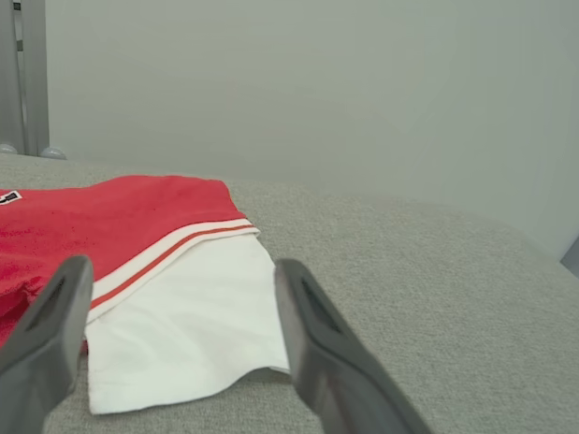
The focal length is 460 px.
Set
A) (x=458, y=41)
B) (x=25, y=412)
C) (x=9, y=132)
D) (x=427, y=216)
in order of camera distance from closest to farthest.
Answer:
(x=25, y=412), (x=427, y=216), (x=9, y=132), (x=458, y=41)

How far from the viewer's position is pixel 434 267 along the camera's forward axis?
1.164 ft

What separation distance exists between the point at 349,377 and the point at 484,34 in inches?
28.35

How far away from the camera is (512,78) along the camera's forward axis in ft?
2.451

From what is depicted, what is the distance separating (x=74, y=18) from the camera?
545 millimetres

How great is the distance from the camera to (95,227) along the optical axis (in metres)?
0.256

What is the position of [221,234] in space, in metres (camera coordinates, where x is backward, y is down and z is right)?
(-0.295, 0.011, -0.043)

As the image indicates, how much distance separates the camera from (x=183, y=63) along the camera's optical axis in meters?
0.611

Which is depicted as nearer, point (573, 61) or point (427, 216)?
point (427, 216)

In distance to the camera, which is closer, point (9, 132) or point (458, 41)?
point (9, 132)

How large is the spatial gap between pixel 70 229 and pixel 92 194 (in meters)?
0.047

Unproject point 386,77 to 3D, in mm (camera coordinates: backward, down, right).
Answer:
(-698, -192, 129)

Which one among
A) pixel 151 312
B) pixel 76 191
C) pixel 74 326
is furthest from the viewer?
pixel 76 191

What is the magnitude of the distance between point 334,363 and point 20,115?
660 mm

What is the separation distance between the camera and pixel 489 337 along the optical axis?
0.303 meters

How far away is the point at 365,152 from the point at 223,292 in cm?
54.3

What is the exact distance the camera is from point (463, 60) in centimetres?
71.2

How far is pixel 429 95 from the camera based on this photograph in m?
0.730

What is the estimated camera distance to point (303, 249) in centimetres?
32.6

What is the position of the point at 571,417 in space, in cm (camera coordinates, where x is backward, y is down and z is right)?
(-26.7, 10.2, 13.9)

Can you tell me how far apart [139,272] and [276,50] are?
0.473 m

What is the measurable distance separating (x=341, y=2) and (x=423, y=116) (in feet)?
0.703

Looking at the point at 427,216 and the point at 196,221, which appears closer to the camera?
the point at 196,221
